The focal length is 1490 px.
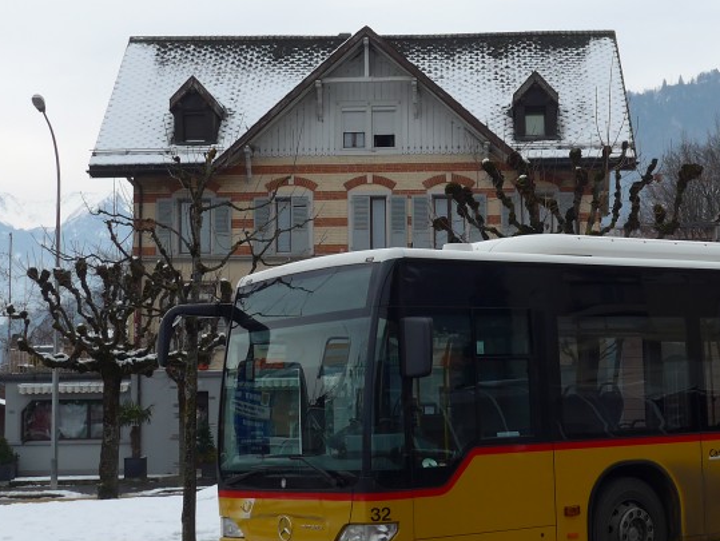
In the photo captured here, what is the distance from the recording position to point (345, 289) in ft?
42.3

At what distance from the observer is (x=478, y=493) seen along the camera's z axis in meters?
12.6

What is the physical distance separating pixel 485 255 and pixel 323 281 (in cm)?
144

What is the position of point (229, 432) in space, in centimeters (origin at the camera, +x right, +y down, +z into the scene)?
(-118, 148, 1390)

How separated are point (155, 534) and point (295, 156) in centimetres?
2333

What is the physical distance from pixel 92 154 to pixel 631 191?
2231 centimetres

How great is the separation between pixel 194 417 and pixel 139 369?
14284mm

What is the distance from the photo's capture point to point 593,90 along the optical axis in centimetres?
4558

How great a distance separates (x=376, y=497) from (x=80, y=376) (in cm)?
3375

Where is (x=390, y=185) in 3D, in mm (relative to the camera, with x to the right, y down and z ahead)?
(933, -2581, 45136)

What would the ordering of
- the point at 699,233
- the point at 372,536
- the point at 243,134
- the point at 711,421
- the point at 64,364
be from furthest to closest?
the point at 699,233 > the point at 243,134 > the point at 64,364 > the point at 711,421 > the point at 372,536

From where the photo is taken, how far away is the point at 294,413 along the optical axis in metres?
13.0

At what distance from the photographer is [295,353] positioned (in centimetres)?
1317

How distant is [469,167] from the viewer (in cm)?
4504

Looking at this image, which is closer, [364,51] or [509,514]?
[509,514]

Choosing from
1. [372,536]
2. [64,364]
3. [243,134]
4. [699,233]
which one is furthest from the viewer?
[699,233]

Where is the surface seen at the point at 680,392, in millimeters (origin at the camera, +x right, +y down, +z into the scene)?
(3080, 1176, 14164)

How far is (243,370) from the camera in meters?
13.8

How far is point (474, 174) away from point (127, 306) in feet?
59.4

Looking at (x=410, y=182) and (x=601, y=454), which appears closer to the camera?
(x=601, y=454)

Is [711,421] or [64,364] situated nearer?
[711,421]

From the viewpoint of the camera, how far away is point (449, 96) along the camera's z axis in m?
44.0

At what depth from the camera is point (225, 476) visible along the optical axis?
1381 centimetres
